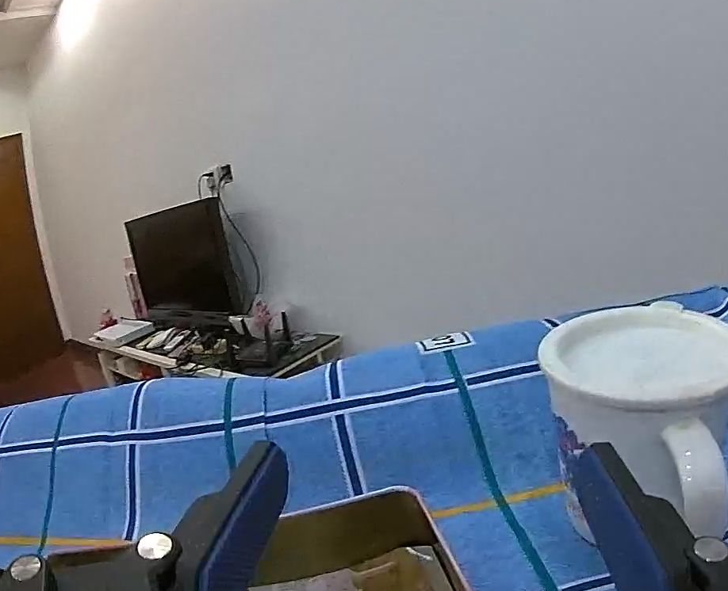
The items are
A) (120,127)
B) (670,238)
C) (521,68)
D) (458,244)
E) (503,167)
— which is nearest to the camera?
(670,238)

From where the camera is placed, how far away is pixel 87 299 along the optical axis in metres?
3.265

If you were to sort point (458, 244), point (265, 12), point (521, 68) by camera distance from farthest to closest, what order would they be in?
point (265, 12)
point (458, 244)
point (521, 68)

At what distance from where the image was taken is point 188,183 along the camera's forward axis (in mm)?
1991

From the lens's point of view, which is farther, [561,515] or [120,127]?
[120,127]

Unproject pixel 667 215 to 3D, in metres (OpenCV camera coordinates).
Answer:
(0.661, -0.186, 0.916)

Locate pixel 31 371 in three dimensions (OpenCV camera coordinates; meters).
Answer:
(-3.024, 0.616, 3.600)

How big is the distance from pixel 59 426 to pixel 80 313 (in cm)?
380.9

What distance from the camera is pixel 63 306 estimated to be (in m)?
3.787

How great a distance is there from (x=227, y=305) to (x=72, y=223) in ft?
7.230

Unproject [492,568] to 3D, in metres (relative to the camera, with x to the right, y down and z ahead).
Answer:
(0.058, 0.130, 0.200)

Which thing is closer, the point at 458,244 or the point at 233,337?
the point at 458,244

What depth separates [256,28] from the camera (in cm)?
152.1

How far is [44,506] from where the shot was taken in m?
0.277

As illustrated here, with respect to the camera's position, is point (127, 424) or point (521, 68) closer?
point (127, 424)

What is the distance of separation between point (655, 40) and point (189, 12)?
1.770m

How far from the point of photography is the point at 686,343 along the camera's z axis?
18.9 centimetres

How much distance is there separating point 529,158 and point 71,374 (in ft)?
12.059

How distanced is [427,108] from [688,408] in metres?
1.204

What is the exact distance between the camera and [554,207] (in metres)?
1.086

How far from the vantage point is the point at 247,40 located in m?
1.564

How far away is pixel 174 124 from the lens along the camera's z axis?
1965 millimetres
